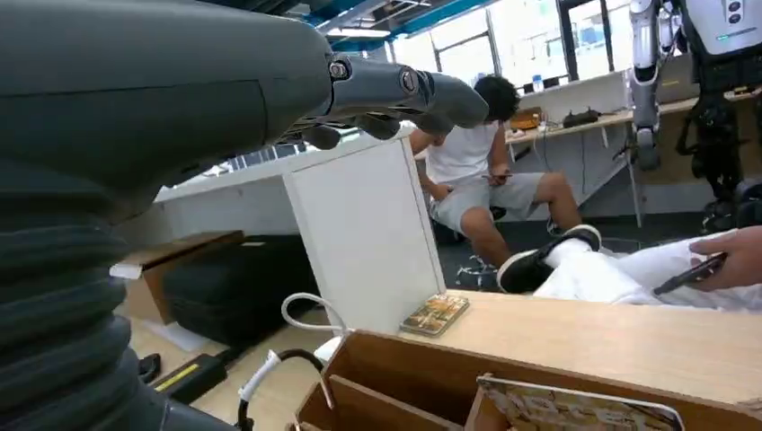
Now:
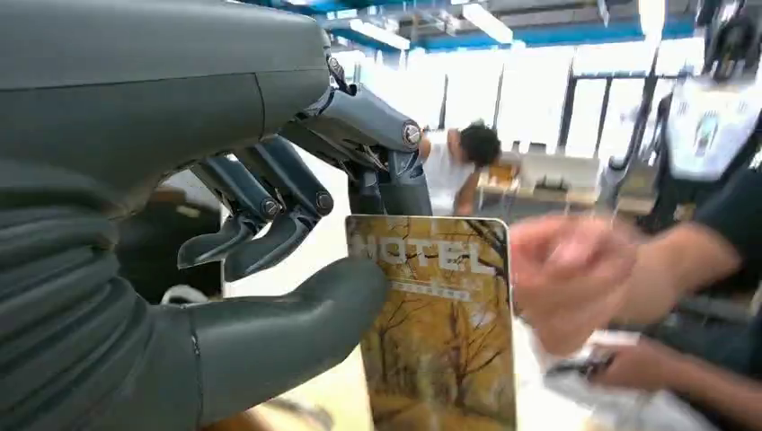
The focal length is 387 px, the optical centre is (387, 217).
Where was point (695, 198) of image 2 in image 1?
[744, 71]
